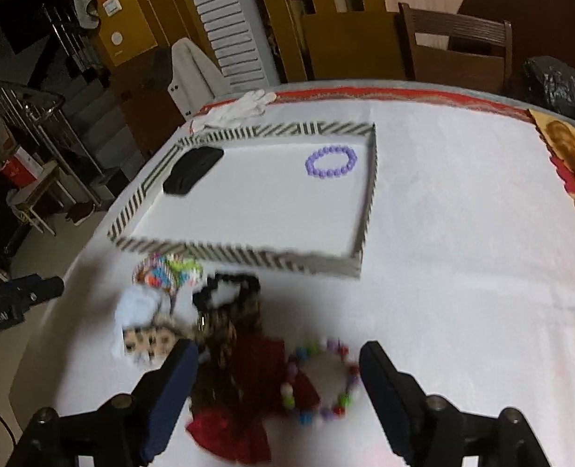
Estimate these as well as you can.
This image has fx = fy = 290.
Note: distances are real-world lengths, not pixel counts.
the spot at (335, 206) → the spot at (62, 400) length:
411 mm
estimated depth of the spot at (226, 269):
294 mm
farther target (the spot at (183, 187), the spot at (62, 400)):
the spot at (183, 187)
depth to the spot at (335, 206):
320 mm
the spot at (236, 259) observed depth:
282 mm
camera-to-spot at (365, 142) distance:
383 mm
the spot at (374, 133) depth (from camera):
354 mm
